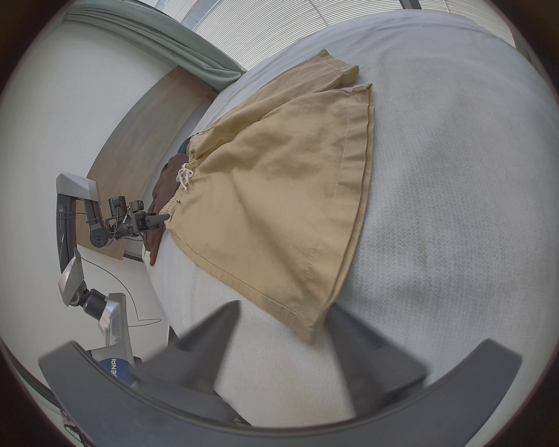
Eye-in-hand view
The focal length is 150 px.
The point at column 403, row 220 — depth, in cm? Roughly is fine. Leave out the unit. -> 7
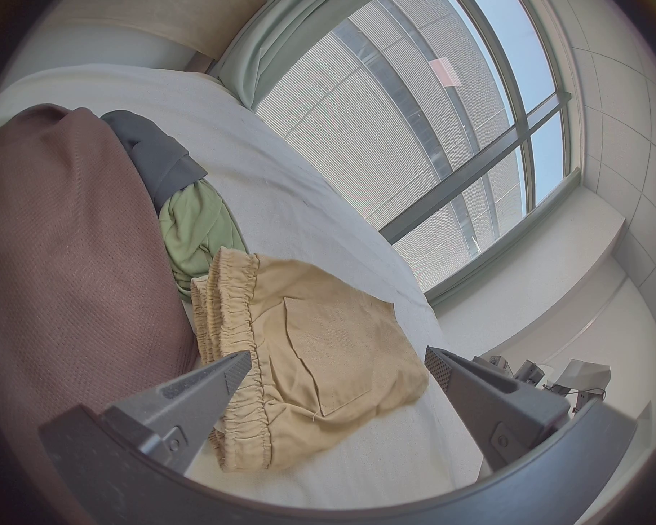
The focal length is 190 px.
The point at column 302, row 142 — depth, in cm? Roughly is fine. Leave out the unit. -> 99
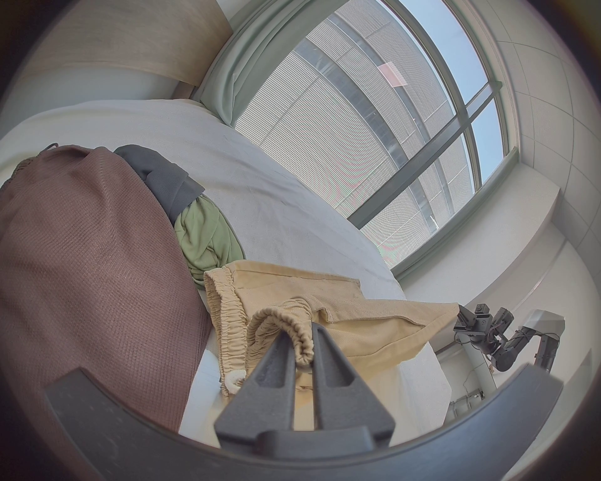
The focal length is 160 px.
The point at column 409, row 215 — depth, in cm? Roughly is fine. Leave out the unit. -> 150
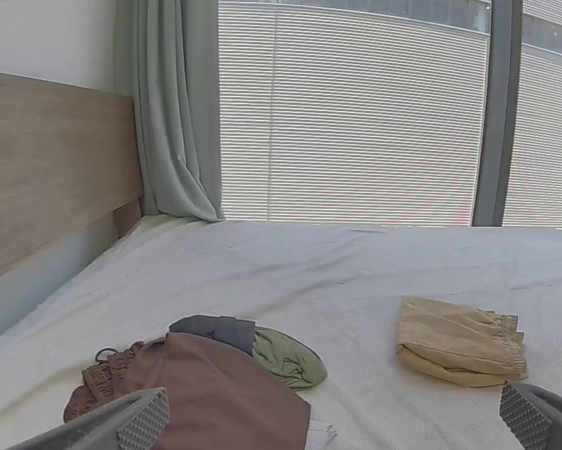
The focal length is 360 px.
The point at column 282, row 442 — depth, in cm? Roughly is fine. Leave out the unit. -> 39
